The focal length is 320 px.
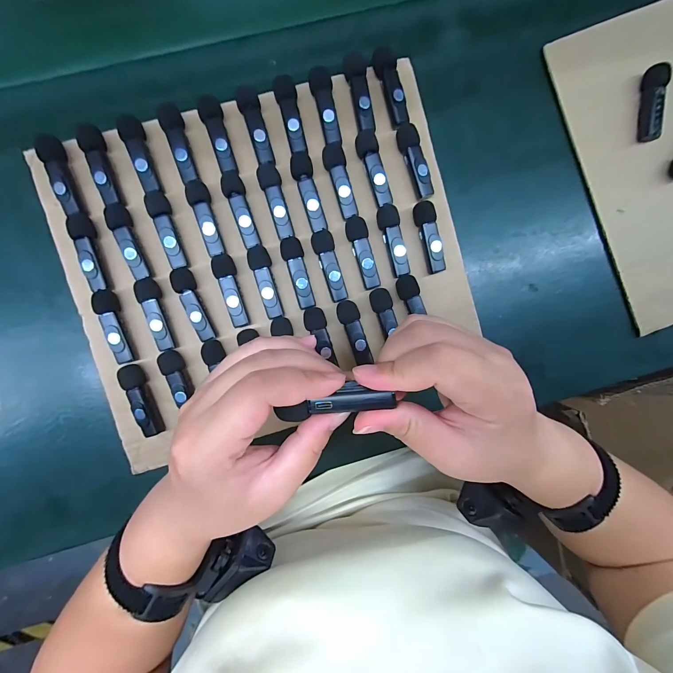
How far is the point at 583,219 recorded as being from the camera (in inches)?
12.45

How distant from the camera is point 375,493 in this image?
1.017 ft

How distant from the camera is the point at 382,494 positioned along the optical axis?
313 millimetres

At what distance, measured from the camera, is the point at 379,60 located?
11.07 inches

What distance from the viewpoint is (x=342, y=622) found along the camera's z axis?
187mm

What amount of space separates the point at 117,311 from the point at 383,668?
311 millimetres

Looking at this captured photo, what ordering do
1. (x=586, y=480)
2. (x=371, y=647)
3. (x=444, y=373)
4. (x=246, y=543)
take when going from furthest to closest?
(x=246, y=543)
(x=586, y=480)
(x=371, y=647)
(x=444, y=373)

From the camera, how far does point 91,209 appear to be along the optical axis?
0.282m

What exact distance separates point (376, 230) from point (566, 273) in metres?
0.197

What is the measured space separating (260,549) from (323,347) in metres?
0.164

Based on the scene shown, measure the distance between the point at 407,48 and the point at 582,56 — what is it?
0.541ft

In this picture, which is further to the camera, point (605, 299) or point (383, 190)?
point (605, 299)

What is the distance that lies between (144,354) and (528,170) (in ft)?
1.308

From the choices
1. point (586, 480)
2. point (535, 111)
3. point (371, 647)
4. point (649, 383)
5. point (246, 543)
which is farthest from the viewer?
point (649, 383)

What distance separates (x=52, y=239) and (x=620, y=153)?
1.768 ft

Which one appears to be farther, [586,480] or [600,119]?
[600,119]

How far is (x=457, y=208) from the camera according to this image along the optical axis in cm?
30.3

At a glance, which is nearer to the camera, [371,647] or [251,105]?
[371,647]

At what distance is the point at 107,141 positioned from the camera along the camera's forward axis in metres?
0.274

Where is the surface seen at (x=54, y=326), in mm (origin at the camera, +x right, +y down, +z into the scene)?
(-250, -9, 283)

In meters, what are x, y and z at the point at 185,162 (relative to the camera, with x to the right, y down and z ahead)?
(-0.128, -0.148, 0.271)

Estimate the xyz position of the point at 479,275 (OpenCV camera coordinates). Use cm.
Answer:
(14.0, -5.9, 31.2)

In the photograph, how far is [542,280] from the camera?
1.036 ft
